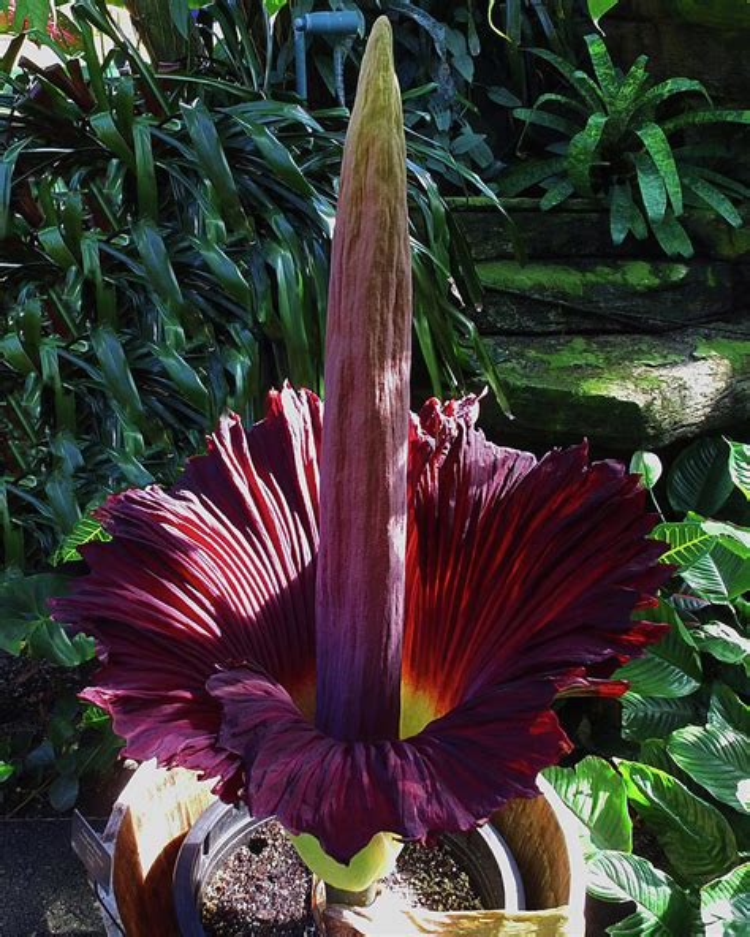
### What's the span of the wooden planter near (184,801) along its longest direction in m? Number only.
0.81

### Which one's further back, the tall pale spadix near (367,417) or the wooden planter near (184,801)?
wooden planter

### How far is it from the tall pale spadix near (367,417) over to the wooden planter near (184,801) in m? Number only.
0.80

